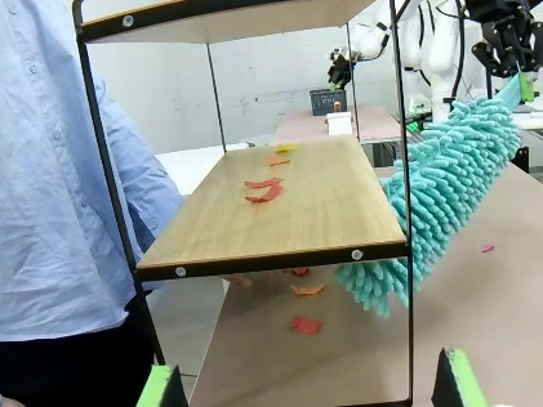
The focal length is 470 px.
Of the point at (x=326, y=255) and the point at (x=373, y=264), which lies nearer to the camera? The point at (x=326, y=255)
Identify the one closer to the camera: the point at (x=173, y=392) or the point at (x=182, y=53). The point at (x=173, y=392)
How far off is the point at (x=294, y=197) from whoever took this picture? No need to be exact. Approx. 17 inches
Depth reading at the point at (x=434, y=174)? No need to be exact. Approx. 18 inches
